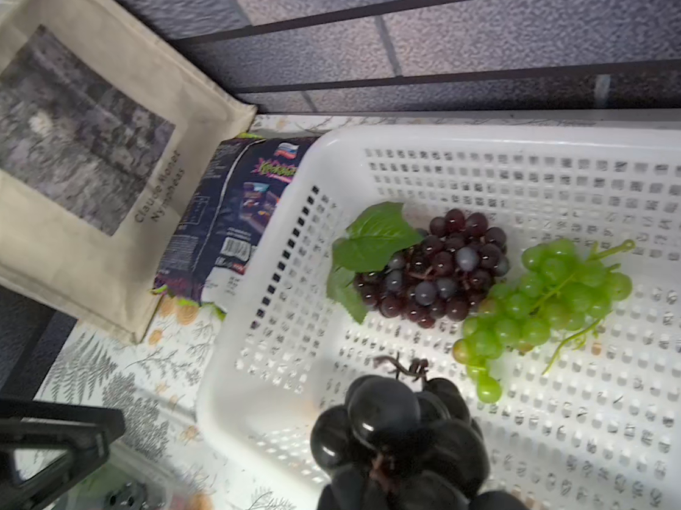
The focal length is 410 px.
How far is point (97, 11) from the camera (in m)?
0.509
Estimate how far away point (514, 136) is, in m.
0.285
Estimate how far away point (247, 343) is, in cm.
33.1
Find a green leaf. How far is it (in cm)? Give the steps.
Position in the image: (383, 232)
Edge pixels: (339, 265), (402, 217)
Span in the image = √((402 - 339)² + (265 - 217)²) = 79 px
Actual span ≈ 6.6 cm
Distance from the camera = focal length × actual span / span in the image = 410 × 6.6 / 79 = 34.3 cm
